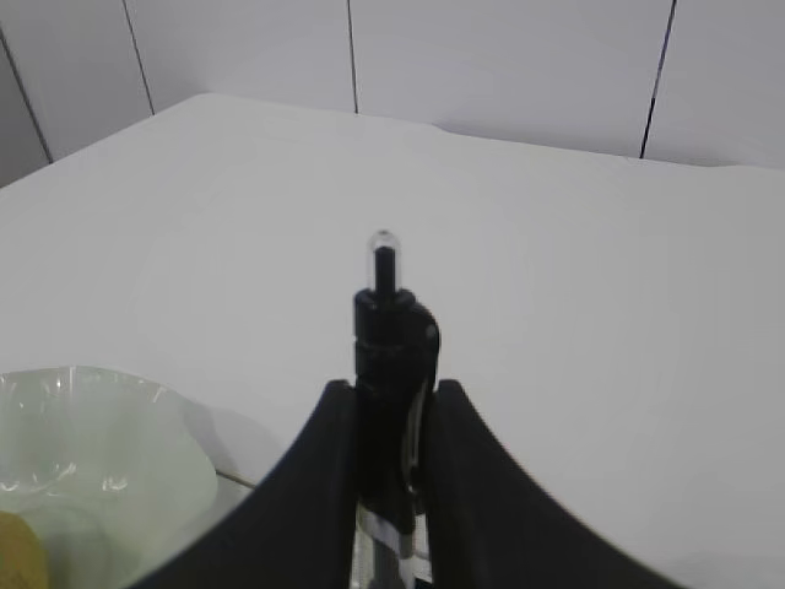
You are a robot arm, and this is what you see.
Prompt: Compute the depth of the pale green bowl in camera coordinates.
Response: 368 mm

